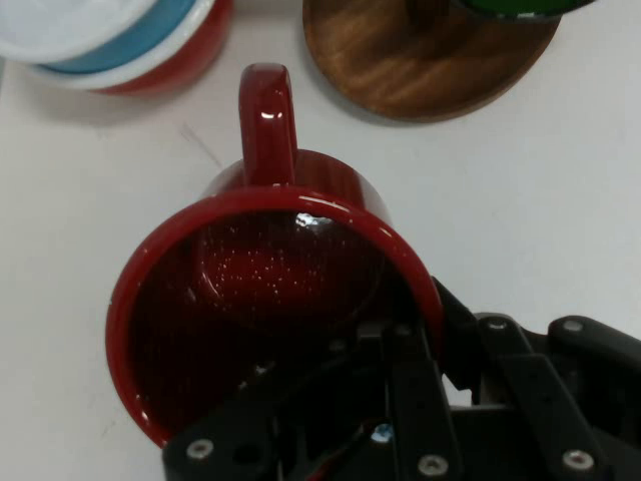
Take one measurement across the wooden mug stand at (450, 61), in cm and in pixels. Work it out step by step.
True span: about 11.2 cm
Edge pixels: (314, 61), (535, 61)
Span in the image = 535 - 314 = 221 px
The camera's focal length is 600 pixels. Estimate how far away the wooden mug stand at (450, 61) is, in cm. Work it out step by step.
Depth = focal length * true span / span in the image = 600 * 11.2 / 221 = 30.4 cm
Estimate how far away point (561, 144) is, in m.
0.32
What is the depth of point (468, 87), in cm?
30.5
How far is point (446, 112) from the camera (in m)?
0.31
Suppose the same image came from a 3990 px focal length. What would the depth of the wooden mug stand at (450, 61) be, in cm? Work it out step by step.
Depth = focal length * true span / span in the image = 3990 * 11.2 / 221 = 202.2 cm
